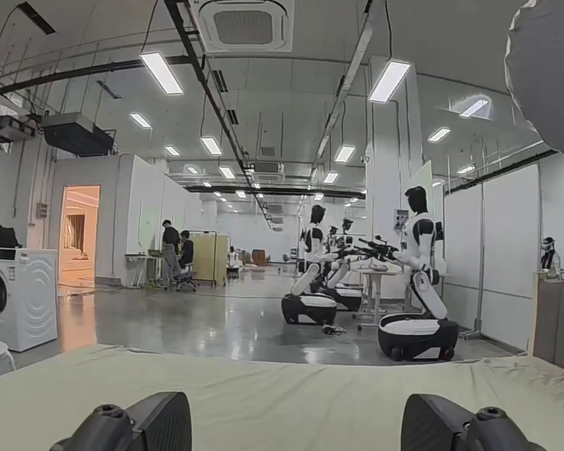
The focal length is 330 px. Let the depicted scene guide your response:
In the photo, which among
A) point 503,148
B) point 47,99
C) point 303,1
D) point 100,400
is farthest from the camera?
point 503,148

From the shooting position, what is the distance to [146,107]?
27.711ft

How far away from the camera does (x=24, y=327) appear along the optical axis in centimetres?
203.4

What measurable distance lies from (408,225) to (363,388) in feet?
7.16

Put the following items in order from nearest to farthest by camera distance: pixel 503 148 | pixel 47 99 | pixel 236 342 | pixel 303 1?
pixel 236 342 → pixel 303 1 → pixel 47 99 → pixel 503 148

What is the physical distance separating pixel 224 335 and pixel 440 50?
22.381ft

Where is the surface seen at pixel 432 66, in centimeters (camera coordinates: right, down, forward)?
(340.7, -375.2, 651.7)

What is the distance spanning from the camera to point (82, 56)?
5.88 m

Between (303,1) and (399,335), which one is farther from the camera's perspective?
(303,1)

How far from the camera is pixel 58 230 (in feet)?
22.84

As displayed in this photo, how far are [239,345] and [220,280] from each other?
5090mm

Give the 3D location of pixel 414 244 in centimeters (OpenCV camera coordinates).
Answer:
(116.8, 15.9, 274.6)

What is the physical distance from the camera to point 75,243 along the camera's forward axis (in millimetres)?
7207

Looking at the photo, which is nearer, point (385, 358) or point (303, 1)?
point (385, 358)

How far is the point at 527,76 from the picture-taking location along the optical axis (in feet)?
3.92

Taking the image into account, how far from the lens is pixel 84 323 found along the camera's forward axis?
135.73 inches

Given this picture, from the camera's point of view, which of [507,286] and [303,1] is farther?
[303,1]

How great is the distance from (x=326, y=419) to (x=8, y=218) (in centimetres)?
847.4

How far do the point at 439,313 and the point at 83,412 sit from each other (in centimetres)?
282.1

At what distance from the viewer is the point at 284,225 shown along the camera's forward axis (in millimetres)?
8690

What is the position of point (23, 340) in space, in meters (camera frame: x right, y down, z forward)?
(-2.098, 0.870, 1.997)

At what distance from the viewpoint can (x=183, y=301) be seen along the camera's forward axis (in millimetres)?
5896

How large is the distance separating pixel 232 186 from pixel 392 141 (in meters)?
4.28
